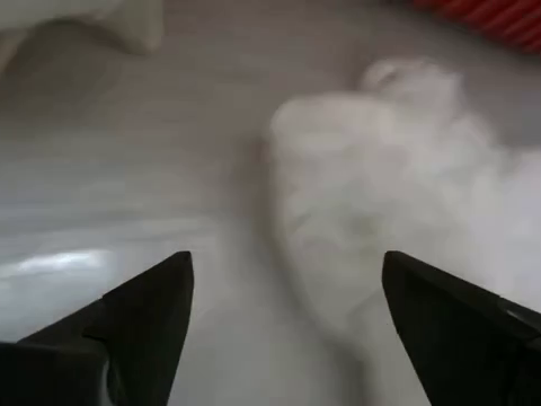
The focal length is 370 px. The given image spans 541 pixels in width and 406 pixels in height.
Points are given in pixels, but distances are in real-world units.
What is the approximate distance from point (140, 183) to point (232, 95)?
6.8 centimetres

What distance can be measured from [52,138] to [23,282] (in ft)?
0.165

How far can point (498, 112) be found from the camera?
352 millimetres

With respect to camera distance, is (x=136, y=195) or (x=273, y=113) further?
(x=273, y=113)

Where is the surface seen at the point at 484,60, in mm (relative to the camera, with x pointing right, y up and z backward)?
(214, 143, -374)

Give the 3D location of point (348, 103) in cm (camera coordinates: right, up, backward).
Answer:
(3.9, 5.0, -18.4)

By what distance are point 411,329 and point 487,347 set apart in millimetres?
26

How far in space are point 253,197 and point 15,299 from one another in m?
0.096

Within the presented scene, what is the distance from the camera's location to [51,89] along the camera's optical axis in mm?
129

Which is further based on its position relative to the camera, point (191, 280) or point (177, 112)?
point (177, 112)

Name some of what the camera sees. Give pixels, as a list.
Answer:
- cloth [375, 214]

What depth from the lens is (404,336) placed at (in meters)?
0.096

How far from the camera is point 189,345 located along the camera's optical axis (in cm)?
12.8

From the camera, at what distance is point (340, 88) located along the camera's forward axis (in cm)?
22.9

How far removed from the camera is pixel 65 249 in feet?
0.377

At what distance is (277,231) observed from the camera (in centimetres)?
16.3

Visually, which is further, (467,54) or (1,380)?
(467,54)

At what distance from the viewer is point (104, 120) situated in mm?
137
